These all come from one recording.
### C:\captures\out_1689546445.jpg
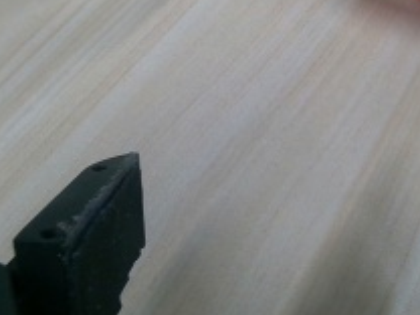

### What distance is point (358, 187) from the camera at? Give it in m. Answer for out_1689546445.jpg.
0.129

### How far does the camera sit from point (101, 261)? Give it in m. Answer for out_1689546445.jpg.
0.075

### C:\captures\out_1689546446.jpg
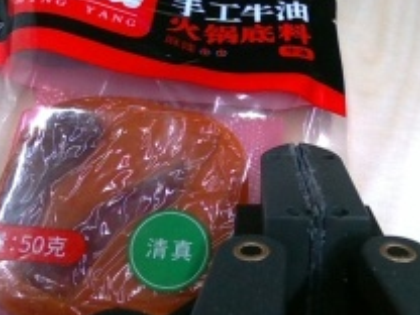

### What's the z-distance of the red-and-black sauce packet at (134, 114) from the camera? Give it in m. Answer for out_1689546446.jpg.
0.118

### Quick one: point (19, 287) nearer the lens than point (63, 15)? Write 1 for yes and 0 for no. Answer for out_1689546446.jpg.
1

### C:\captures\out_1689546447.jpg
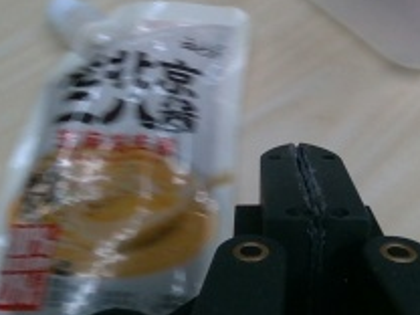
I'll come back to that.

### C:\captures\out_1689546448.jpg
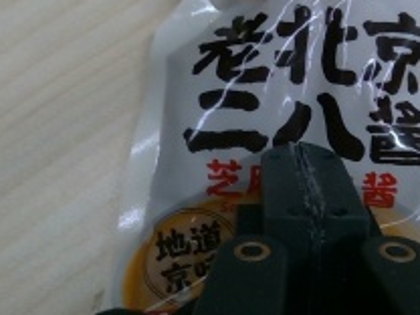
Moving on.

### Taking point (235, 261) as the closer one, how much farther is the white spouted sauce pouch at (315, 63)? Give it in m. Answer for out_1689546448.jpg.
0.023

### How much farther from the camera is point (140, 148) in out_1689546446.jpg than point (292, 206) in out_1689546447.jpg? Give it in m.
0.037

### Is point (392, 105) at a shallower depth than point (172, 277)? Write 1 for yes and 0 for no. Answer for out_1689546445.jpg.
0

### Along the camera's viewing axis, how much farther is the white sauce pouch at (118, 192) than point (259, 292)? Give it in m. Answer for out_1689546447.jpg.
0.108

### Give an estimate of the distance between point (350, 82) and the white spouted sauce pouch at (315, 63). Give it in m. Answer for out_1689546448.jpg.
0.008

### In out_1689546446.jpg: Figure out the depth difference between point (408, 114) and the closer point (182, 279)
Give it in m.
0.046

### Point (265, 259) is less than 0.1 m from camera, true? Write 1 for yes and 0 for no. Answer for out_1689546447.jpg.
1

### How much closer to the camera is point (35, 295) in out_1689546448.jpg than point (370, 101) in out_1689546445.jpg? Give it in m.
0.024

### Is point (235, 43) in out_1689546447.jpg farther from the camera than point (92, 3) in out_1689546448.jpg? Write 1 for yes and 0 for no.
1

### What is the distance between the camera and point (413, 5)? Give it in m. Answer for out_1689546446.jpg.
0.158

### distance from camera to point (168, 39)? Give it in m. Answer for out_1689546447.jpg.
0.198

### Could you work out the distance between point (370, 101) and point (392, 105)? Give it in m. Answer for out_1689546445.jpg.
0.008

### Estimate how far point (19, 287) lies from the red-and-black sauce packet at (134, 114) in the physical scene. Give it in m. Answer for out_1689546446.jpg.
0.049

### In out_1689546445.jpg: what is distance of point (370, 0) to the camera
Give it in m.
0.163

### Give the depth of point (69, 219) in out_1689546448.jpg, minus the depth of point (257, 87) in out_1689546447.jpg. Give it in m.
-0.080

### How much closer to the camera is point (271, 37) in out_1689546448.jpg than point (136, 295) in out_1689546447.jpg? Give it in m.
0.056

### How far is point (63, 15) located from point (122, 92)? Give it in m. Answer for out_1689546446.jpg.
0.028

